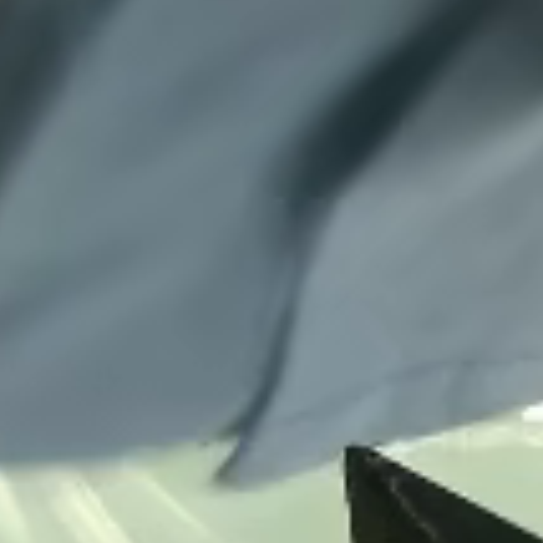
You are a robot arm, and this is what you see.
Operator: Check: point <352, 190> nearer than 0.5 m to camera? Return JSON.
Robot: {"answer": true}
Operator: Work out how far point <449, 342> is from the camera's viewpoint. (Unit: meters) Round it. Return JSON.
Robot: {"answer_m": 0.36}
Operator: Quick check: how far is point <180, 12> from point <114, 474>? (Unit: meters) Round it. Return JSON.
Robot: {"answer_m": 0.12}
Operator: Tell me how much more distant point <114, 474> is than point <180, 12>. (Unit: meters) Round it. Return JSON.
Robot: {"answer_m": 0.07}
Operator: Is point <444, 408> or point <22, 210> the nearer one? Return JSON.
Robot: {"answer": "point <22, 210>"}
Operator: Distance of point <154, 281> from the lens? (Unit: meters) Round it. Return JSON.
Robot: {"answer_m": 0.27}
